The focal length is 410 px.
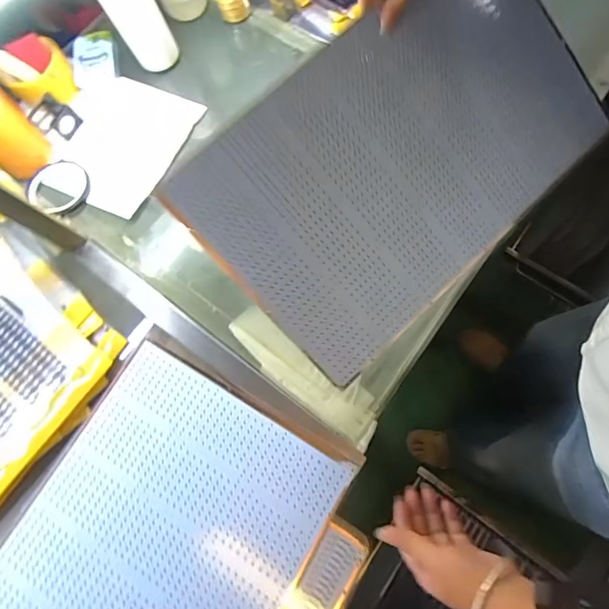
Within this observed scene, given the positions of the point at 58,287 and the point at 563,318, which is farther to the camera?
the point at 563,318

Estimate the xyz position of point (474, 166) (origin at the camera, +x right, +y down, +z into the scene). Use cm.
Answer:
(21.4, -17.4, 48.7)

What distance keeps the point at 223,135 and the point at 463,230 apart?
0.990ft

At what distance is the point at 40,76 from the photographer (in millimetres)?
639

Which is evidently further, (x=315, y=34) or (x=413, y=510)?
(x=315, y=34)

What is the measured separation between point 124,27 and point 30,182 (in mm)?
268

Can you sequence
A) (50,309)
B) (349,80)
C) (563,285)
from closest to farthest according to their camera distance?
1. (349,80)
2. (50,309)
3. (563,285)

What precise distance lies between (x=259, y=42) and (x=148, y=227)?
362mm

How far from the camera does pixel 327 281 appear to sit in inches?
18.87

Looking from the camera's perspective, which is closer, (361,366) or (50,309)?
(361,366)

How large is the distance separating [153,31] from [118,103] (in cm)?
12.3

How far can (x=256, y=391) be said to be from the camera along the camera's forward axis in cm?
52.8

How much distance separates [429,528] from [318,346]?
0.239m

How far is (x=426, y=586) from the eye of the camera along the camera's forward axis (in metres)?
0.412

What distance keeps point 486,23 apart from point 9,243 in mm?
707

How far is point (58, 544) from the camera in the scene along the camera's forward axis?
51.9cm

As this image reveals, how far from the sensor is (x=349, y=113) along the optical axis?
45.2cm

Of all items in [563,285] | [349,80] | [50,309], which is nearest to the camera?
[349,80]

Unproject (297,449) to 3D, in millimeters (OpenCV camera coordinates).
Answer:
(-4, 167, 504)

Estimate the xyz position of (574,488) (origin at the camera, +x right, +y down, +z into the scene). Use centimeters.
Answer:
(35.4, 23.5, 52.6)

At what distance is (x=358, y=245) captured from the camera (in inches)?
18.73

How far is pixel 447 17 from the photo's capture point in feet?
1.546

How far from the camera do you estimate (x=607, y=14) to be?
0.519 meters
